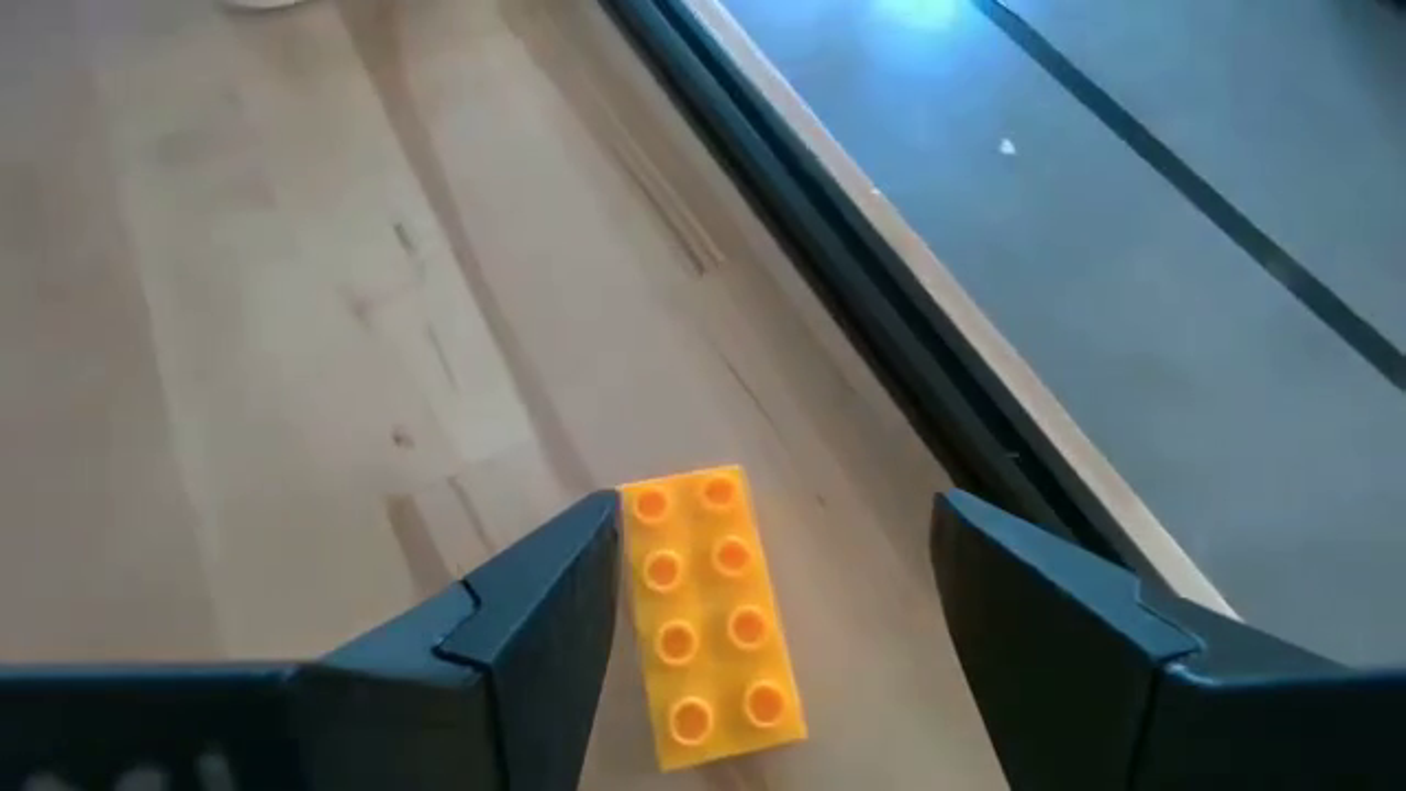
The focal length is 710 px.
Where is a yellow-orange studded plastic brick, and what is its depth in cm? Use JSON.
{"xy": [719, 682], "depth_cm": 15.3}
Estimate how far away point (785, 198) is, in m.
0.237
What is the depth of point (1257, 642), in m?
0.063
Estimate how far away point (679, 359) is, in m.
0.216
